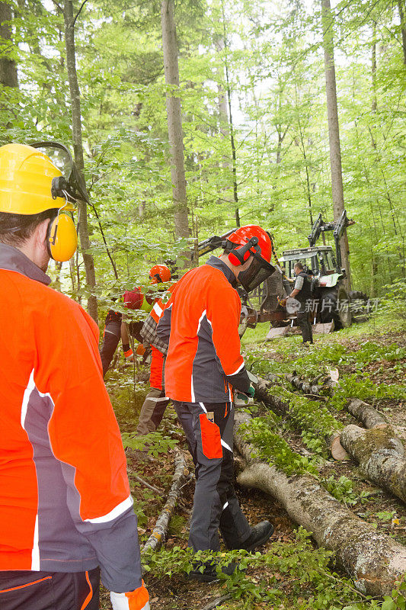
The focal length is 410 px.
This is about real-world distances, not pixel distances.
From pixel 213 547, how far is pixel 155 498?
4.30 feet

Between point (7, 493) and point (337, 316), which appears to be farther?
point (337, 316)

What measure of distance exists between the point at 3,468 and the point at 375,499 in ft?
12.1

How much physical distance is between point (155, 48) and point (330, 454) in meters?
14.1

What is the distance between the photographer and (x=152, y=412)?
511cm

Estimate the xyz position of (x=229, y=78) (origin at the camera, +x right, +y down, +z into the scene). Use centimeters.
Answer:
(87, -737, 1341)

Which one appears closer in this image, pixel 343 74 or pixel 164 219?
pixel 164 219

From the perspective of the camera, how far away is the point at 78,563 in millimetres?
1235

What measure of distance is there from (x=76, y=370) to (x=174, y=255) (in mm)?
4432

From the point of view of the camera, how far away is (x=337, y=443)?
468cm

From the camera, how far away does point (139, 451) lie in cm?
480

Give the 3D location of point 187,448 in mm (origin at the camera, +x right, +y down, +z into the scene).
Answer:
(-215, 1927, 5531)

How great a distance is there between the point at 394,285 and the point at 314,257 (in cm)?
550

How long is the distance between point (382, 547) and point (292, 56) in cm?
807

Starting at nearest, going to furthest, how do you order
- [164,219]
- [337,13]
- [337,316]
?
[337,13] → [164,219] → [337,316]

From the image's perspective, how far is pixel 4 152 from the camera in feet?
4.57

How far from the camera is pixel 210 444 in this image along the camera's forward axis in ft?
10.1

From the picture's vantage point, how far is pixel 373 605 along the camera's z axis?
88.1 inches

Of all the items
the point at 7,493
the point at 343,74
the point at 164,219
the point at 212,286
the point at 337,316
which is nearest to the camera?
the point at 7,493

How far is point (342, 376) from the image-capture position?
6672mm

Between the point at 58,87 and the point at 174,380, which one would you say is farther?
the point at 58,87

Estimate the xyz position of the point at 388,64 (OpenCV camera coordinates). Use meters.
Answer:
(4.36, -5.66, 9.71)

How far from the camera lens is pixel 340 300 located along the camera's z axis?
1280cm
